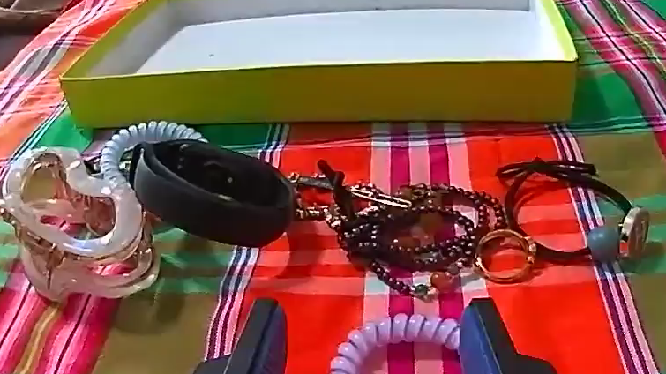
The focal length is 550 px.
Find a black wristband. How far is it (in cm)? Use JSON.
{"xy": [184, 189], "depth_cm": 17.5}
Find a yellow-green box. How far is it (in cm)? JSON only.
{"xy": [439, 38], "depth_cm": 32.7}
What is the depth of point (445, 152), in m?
0.241
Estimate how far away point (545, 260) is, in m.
0.190
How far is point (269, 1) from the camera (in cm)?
37.9
